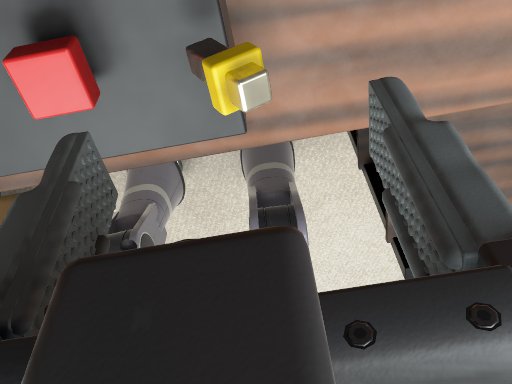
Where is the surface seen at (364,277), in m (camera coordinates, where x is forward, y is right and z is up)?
(1.659, 0.389, -0.307)

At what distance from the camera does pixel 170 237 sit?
147.8 centimetres

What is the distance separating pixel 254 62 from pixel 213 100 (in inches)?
0.96

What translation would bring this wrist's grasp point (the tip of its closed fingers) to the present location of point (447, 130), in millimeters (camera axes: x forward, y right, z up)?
(-40, 56, -2)

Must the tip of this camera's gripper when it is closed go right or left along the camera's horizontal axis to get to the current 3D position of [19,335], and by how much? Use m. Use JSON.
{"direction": "left", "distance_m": 0.042}

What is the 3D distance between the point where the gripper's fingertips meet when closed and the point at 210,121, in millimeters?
127

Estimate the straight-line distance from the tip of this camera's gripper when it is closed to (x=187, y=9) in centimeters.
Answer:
11.4

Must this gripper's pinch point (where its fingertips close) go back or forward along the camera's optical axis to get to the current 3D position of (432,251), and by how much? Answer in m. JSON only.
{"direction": "back", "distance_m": 0.050}

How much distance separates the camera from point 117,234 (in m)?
0.869

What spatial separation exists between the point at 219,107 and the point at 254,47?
0.029 metres

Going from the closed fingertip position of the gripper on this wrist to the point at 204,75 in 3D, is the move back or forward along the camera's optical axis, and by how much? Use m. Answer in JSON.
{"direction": "forward", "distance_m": 0.056}

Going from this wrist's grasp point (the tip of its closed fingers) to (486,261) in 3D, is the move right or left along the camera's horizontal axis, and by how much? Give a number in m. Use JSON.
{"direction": "right", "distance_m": 0.050}

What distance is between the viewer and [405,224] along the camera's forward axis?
12.6cm

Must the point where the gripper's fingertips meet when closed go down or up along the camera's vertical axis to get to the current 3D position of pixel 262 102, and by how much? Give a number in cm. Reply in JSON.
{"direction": "up", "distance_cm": 2.0}

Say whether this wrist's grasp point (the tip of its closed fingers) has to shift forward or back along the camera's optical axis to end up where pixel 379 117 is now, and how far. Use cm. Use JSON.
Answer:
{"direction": "back", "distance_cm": 1.9}

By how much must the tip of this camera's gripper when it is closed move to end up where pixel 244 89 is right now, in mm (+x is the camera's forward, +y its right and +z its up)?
(28, 3, 24)

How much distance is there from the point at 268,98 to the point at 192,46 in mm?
53

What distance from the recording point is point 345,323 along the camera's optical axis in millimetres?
69

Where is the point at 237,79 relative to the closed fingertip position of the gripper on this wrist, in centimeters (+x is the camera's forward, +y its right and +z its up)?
(2.7, 0.0, 2.8)

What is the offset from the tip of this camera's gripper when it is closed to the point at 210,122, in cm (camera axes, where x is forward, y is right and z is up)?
(12.3, -2.0, 2.5)
